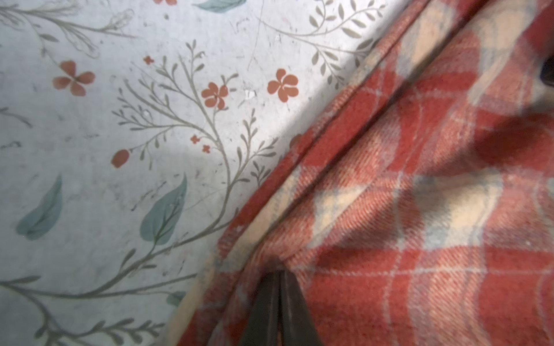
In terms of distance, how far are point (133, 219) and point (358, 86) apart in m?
0.13

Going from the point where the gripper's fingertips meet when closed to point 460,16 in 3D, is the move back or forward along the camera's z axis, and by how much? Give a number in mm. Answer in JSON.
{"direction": "forward", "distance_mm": 20}

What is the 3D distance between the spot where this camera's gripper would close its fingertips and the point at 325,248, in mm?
30

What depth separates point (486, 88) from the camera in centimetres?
10.8

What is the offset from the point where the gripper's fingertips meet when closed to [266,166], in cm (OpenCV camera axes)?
(-0.5, -5.3, 0.5)

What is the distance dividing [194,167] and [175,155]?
0.034 feet

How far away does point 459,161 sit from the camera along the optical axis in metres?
0.10

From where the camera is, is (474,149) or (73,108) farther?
(474,149)

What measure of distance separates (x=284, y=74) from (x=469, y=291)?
0.14 metres

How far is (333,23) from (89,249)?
0.525ft

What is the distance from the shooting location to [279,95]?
0.336ft

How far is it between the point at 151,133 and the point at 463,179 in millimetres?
155

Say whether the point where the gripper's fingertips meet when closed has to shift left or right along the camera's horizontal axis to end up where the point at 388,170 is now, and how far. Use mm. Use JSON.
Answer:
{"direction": "right", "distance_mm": 60}

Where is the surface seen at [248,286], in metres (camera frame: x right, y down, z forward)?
(-0.012, 0.046, 0.084)

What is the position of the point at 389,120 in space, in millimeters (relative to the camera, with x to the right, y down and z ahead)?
(56, -24, 97)

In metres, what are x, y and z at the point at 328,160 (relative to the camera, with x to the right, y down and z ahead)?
(0.026, -0.006, 0.099)

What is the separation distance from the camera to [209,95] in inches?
3.72

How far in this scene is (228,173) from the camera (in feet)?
0.32

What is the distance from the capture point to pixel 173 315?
89 mm

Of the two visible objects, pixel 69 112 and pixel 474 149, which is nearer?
pixel 69 112

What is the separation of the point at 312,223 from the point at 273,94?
0.07 metres

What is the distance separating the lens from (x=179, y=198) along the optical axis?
0.298 ft

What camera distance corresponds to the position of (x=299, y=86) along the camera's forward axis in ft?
0.34

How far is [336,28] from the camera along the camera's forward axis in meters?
0.11
